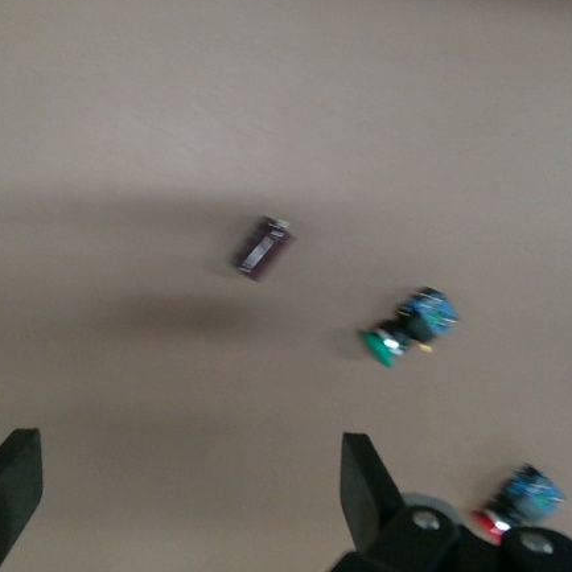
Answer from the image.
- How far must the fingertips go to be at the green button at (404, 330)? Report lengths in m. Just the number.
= 0.334
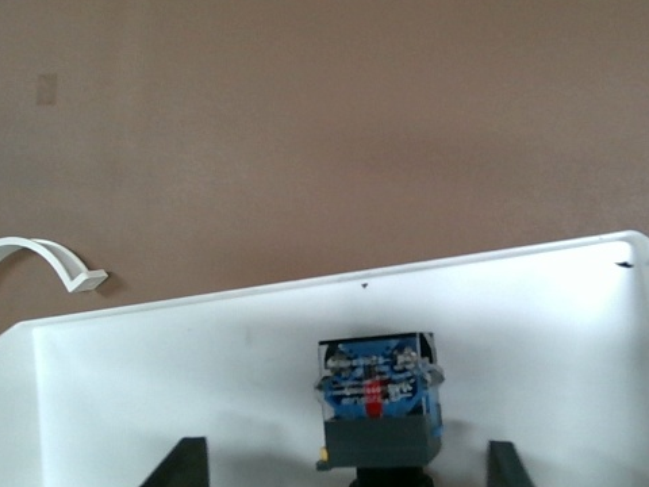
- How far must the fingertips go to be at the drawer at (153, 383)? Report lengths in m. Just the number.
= 0.091
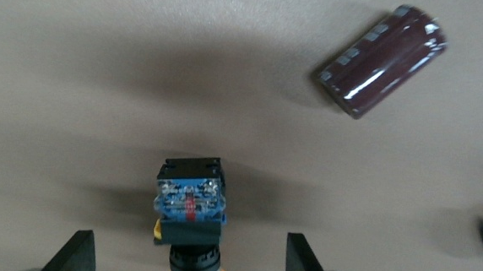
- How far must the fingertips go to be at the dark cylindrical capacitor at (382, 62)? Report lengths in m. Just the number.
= 0.124
